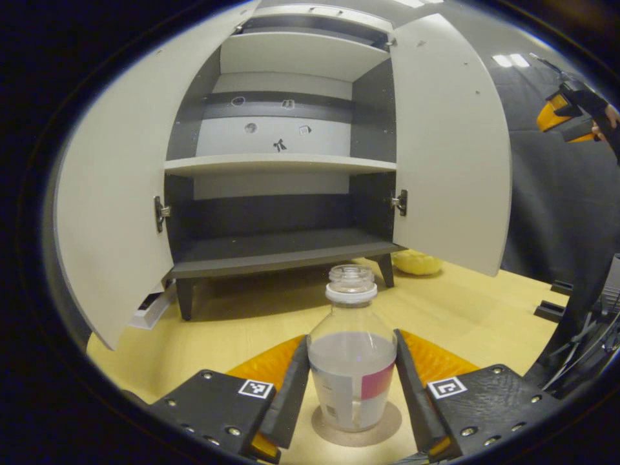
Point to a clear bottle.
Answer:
[352, 361]

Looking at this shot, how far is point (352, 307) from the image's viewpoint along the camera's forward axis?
0.370 ft

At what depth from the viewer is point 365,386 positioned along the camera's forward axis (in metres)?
0.094

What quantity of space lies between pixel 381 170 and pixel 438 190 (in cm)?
17.1

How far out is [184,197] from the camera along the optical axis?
46.0cm

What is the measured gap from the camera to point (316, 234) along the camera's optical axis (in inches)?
22.64

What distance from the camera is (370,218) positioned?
0.555m

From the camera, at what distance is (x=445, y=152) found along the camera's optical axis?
288mm

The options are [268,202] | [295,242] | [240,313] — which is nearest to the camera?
[240,313]

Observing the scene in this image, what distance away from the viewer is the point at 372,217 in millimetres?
543

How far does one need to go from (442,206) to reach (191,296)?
54.1 centimetres

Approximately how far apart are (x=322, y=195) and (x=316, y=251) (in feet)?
0.908

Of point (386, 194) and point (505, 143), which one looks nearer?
point (505, 143)

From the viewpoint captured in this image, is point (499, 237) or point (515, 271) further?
point (515, 271)

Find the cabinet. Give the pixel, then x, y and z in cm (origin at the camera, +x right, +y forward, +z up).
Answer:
(281, 252), at (-6.0, 42.9, -4.8)

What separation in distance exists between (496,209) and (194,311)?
2.109 ft

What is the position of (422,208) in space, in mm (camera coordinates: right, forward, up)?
(222, 366, 57)

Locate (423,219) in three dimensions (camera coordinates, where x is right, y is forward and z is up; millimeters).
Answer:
(224, 365, 31)

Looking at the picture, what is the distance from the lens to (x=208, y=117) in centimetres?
49.7

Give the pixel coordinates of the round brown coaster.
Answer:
(385, 423)
